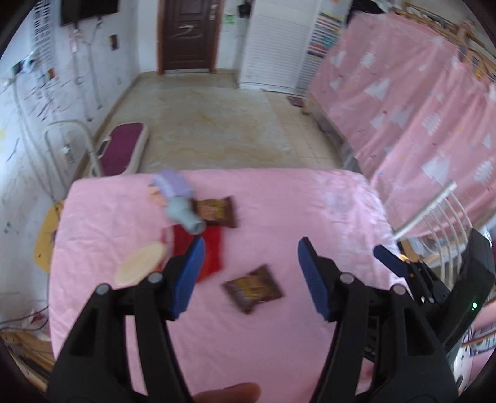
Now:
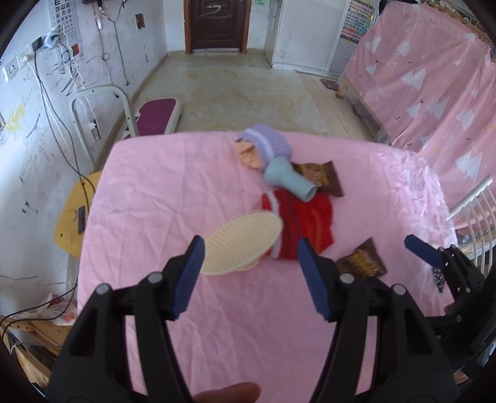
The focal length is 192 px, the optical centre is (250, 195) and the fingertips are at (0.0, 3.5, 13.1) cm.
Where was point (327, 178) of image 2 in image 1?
[222, 212]
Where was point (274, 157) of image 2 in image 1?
[173, 198]
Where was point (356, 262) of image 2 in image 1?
[239, 286]
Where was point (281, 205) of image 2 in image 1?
[175, 237]
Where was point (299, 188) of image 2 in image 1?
[186, 224]
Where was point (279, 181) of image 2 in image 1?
[176, 217]
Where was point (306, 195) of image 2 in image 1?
[193, 230]
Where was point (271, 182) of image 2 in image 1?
[171, 218]
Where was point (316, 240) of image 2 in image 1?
[201, 266]
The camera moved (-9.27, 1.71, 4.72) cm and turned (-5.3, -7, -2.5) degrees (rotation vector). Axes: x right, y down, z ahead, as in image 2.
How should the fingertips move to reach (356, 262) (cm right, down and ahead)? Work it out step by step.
Same point in image 1: (239, 286)
Lens distortion: too large to triangulate
Depth by eye: about 15.5 cm
Right of the camera: about 10.2 cm
Down from the camera: about 6.3 cm
From the fingertips = (right, down, depth) - fingertips = (10.2, 6.3, 15.5) - (0.0, 3.5, 13.1) = (10.2, 2.8, 2.4) cm
Between the fingers? no
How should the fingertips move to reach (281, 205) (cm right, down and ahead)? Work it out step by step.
Same point in image 1: (175, 237)
Lens distortion: too large to triangulate
Depth by eye: about 17.5 cm
Right of the camera = (x - centre x) * depth / focal length = (281 - 250) * 17.5 / 192 = 2.8 cm
Down from the camera = (y - centre y) * depth / focal length = (205 - 195) * 17.5 / 192 = 0.9 cm
From the fingertips = (right, down, depth) - fingertips = (2.8, 0.9, 17.5) - (0.0, 3.5, 13.1) = (2.8, -2.6, 4.4) cm
Between the fingers? no
